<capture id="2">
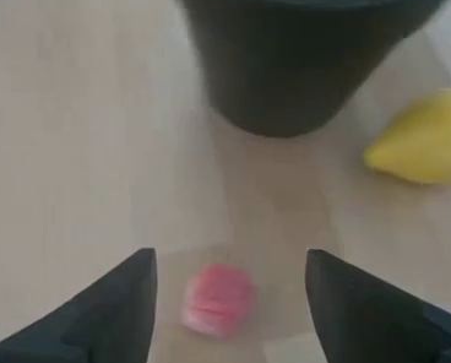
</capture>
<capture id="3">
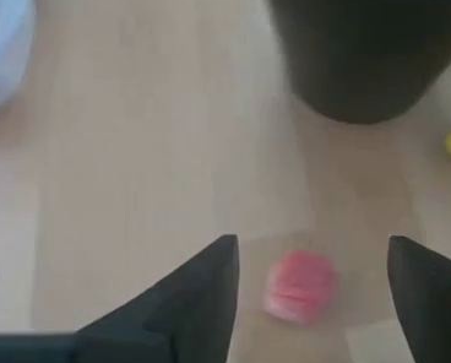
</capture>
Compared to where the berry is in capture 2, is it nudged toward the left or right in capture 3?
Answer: right
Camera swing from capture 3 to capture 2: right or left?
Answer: right
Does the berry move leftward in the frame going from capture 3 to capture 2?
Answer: yes
